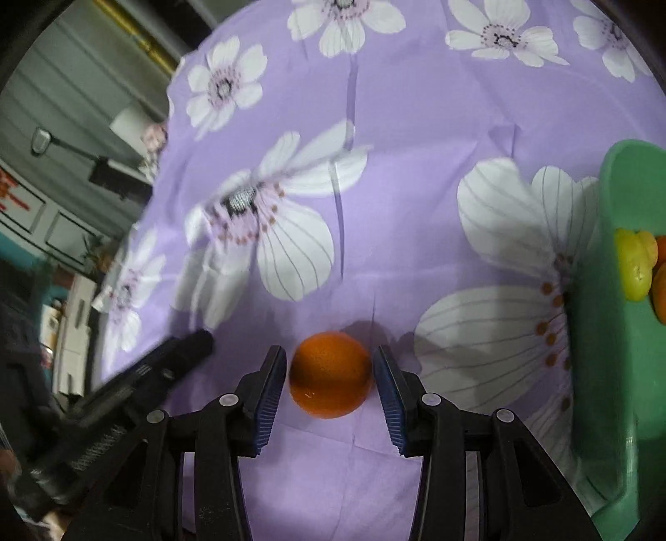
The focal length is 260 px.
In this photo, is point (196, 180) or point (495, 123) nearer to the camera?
point (495, 123)

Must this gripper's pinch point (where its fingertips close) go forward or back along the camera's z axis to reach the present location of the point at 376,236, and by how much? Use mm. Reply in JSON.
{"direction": "forward", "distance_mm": 42}

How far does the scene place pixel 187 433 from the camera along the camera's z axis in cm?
6.1

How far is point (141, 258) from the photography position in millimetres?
341

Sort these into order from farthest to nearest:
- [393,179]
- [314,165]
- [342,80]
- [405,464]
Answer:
[342,80], [314,165], [393,179], [405,464]

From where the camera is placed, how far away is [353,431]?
0.131 m

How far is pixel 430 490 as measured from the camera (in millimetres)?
41

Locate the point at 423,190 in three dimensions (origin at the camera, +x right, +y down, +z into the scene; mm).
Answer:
(60, -63, 155)

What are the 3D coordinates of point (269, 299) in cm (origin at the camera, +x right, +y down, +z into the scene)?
(-4.9, 1.1, 19.6)

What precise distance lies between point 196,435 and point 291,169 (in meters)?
0.232

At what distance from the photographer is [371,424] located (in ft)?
0.421

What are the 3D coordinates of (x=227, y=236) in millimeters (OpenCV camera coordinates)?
(-102, -48, 232)

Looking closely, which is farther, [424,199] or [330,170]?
[330,170]

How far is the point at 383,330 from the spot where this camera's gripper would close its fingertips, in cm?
3.7

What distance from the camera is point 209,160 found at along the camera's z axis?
36.5cm

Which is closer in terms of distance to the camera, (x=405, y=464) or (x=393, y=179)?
(x=405, y=464)

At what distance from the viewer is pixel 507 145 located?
0.129 metres

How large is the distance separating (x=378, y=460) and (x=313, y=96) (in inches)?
16.92

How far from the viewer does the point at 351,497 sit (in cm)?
11.2

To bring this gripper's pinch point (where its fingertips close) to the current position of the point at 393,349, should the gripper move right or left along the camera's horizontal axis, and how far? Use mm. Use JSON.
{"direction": "right", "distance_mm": 34}

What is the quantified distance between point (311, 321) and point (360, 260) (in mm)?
53

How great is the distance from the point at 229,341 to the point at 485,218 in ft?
0.673

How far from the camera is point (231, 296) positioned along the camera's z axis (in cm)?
21.3

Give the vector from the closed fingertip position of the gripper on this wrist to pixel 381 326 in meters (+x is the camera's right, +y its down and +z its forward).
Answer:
(0.028, -0.012, 0.021)

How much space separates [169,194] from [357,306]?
0.411 m

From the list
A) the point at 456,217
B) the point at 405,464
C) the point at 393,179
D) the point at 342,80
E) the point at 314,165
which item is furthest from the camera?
the point at 342,80

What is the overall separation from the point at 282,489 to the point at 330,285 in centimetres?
14.7
